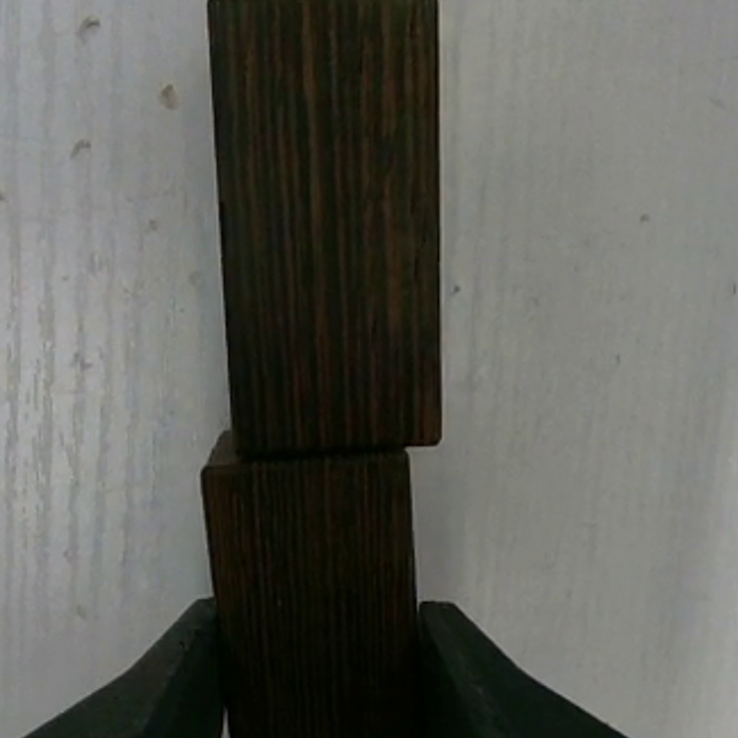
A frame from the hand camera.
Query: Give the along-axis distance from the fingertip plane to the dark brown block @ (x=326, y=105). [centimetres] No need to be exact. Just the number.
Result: 3
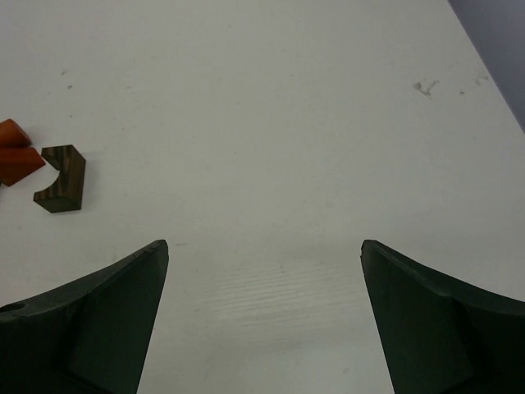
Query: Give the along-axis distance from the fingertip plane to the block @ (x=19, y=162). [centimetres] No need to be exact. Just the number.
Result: 15
